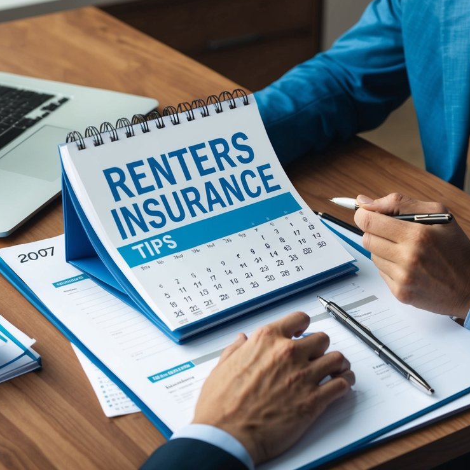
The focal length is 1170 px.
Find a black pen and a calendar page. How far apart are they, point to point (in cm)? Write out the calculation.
Black pen: pixel (400, 217), depth: about 110.1 cm
Calendar page: pixel (200, 213), depth: about 112.3 cm
Difference in the image plane: about 18.8 cm
Depth difference = 112.3 - 110.1 = 2.2 cm
Total distance = sqrt(difference in the image plane^2 + depth difference^2) = sqrt(18.8^2 + 2.2^2) = 18.9 cm
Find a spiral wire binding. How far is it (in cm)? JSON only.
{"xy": [159, 117], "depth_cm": 114.8}
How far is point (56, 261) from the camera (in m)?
1.178
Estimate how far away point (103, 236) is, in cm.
108.2
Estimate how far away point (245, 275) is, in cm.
109.8
